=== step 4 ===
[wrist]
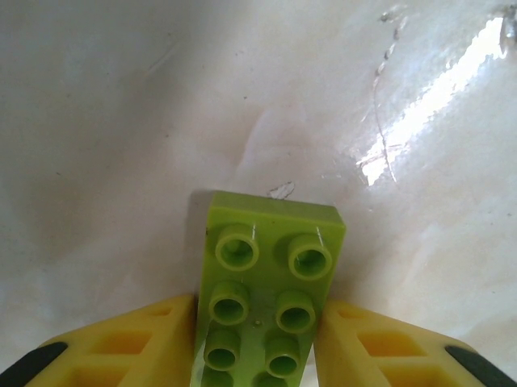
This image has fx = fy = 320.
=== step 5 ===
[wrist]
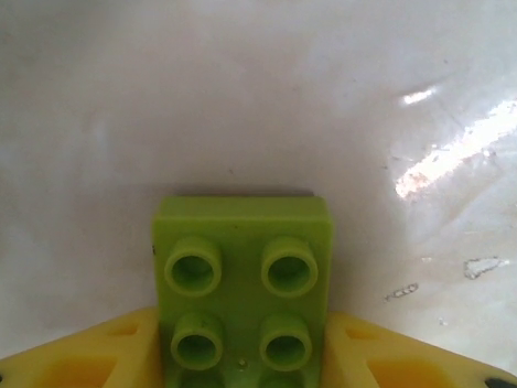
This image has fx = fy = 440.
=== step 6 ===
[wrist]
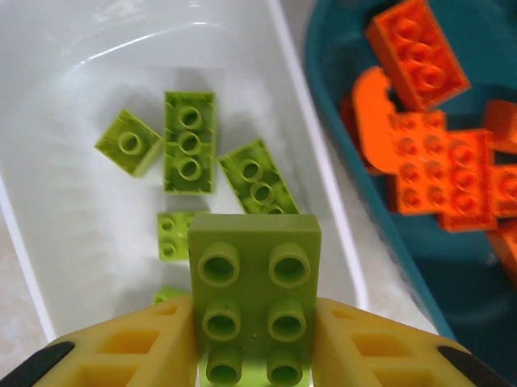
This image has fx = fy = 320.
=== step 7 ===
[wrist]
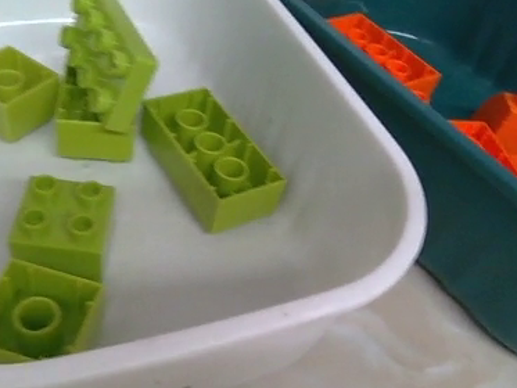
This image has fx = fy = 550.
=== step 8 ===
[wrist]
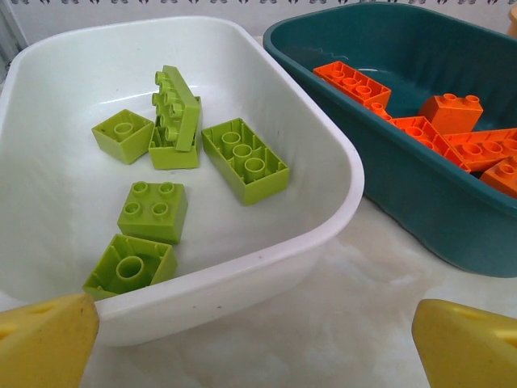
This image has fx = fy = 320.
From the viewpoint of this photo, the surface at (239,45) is 0.245 m away.
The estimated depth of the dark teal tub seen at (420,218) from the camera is 0.167 m.
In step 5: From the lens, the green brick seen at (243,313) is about 0.081 m away.
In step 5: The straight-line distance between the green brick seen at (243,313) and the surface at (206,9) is 0.055 m.
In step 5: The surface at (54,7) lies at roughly 0.073 m from the camera.
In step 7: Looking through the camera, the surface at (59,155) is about 0.229 m away.
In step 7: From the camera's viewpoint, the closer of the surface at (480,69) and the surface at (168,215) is the surface at (168,215).
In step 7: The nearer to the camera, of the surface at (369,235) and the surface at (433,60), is the surface at (369,235).
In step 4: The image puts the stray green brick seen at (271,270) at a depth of 0.075 m.
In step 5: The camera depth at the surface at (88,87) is 0.078 m.
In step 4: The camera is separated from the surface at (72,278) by 0.089 m.
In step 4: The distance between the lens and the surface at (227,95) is 0.070 m.
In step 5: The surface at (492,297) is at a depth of 0.094 m.
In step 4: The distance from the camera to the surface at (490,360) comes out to 0.099 m.
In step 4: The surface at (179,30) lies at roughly 0.065 m from the camera.
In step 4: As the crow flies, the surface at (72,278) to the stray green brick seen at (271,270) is 0.058 m.
